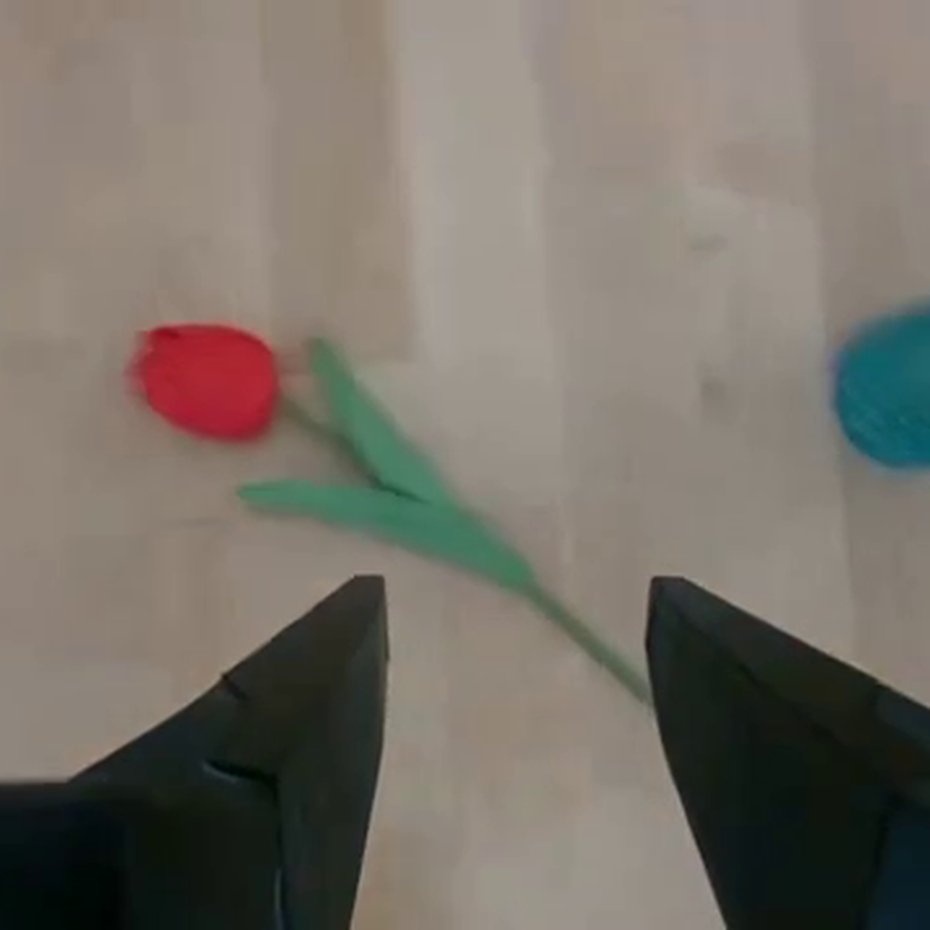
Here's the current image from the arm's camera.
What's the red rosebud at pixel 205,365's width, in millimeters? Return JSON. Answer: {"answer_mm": 43}
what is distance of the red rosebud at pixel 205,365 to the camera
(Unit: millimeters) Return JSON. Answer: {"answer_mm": 253}
